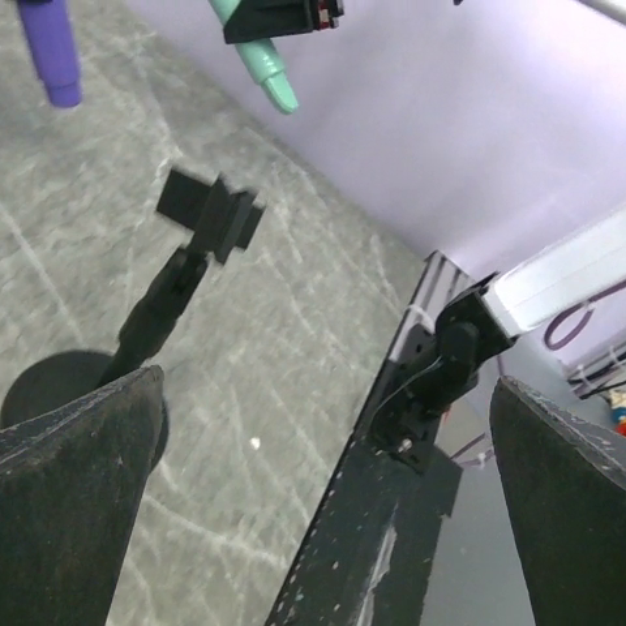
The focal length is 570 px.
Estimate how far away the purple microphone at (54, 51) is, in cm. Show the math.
True size ~ 3.0 cm
Opposite edges: (32, 56), (76, 47)
Size in pixels = sqrt((76 - 32)**2 + (56 - 47)**2) = 45 px
Depth = focal length * true size / size in pixels = 570 * 3.0 / 45 = 38.0 cm
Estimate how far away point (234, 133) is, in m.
0.716
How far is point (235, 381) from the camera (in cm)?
49.1
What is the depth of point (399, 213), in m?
0.826
